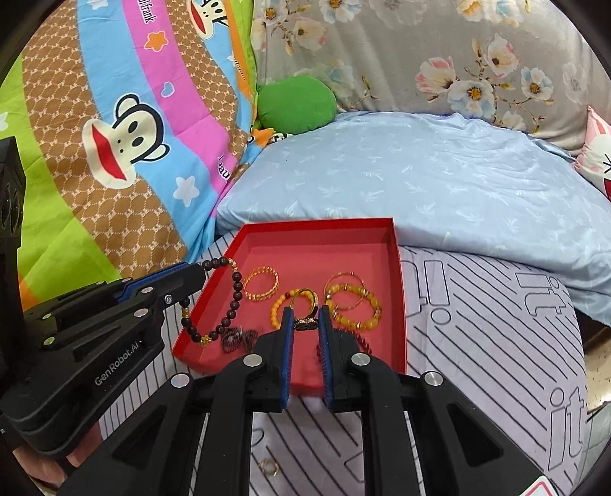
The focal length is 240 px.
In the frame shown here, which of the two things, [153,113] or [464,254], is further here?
[153,113]

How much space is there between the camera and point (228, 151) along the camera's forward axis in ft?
1.775

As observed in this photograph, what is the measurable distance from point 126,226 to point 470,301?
535mm

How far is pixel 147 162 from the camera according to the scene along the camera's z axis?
0.356 meters

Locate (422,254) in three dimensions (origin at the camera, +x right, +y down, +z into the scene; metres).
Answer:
(0.171, -0.003, 0.320)

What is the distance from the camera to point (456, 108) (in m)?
0.705

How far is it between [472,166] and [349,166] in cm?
31.0

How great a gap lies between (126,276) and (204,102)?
45.4 centimetres

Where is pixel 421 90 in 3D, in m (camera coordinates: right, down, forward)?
(0.480, -0.695, 0.717)

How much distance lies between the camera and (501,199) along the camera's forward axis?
33.1cm

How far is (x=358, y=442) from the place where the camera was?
0.541ft

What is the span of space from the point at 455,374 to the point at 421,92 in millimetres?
1027

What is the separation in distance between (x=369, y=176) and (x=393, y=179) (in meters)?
0.053

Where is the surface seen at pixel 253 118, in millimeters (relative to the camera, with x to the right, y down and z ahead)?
(-183, -479, 704)

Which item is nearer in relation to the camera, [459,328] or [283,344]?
[283,344]

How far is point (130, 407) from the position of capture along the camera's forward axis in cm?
20.7

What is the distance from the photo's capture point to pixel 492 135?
59.7cm

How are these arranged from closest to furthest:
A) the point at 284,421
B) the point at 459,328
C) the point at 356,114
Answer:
the point at 284,421 < the point at 459,328 < the point at 356,114

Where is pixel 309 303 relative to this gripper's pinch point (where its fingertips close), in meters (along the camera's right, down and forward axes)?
(0.002, 0.023, 0.172)

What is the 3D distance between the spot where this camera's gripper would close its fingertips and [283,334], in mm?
36

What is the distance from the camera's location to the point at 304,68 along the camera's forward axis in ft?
2.704

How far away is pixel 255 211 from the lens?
44.3cm

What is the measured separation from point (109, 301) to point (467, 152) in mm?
779

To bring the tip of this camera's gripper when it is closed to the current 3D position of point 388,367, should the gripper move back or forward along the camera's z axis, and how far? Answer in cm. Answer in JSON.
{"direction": "back", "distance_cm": 6.0}

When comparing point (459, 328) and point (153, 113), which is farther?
point (153, 113)

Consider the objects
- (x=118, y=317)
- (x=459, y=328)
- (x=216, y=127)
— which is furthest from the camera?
(x=216, y=127)

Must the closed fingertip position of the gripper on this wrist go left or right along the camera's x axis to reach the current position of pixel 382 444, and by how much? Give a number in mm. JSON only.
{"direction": "right", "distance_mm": 17}
